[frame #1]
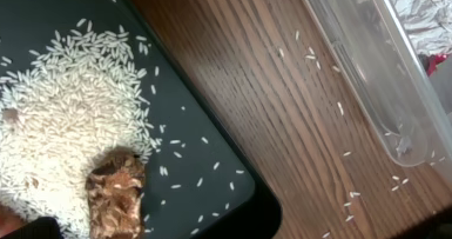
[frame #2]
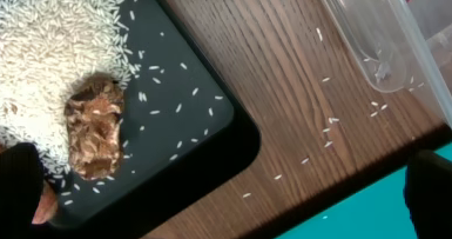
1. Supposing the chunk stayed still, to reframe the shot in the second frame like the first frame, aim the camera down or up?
up
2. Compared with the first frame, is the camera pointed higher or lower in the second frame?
lower
